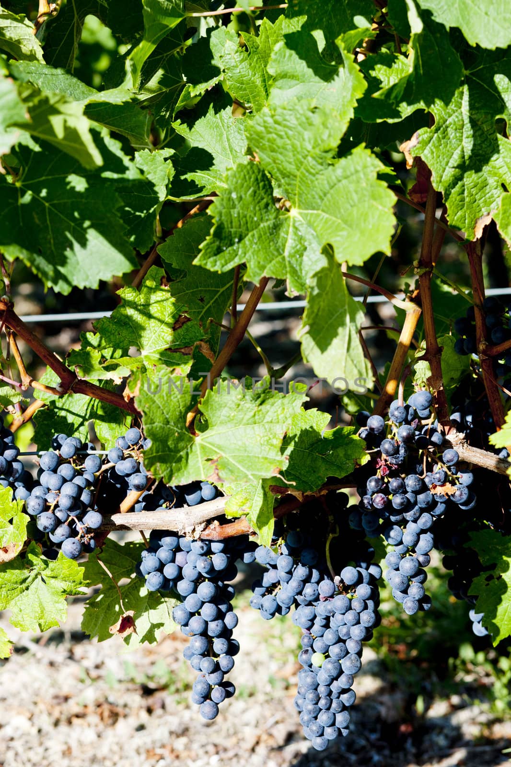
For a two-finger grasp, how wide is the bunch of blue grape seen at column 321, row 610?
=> 93 mm
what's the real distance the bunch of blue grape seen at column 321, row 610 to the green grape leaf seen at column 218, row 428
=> 182 mm
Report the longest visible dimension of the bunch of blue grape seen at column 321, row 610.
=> 191 mm
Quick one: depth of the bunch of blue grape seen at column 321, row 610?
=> 823 mm
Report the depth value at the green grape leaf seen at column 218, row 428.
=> 749 mm
